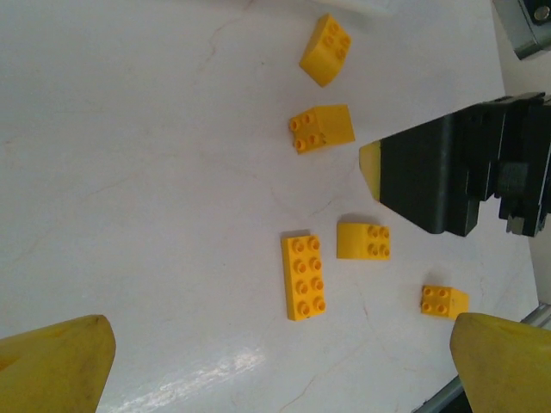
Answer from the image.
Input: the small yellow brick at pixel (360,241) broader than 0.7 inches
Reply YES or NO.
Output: YES
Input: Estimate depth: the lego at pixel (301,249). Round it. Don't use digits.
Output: ten inches
